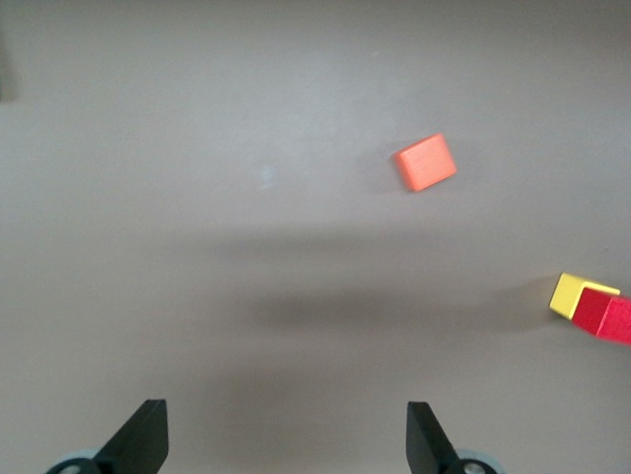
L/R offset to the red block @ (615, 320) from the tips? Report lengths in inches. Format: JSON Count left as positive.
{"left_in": -13.5}
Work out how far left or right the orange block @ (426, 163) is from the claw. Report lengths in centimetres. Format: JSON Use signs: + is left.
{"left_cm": -14.0}
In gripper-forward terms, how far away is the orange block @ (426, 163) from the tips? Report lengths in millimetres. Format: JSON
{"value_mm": 320}
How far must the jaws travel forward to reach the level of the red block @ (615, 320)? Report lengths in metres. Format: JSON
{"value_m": 0.279}
